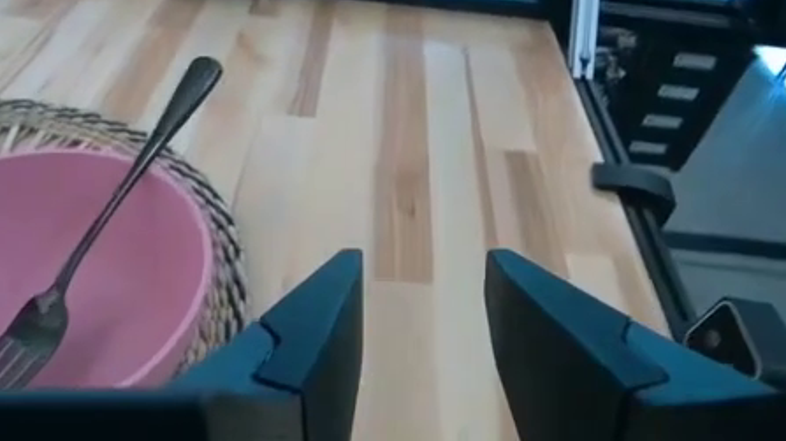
Please report the distance between the lens and the metal fork. I need it in mm. Number only.
255
left or right of the jaws: the metal fork
left
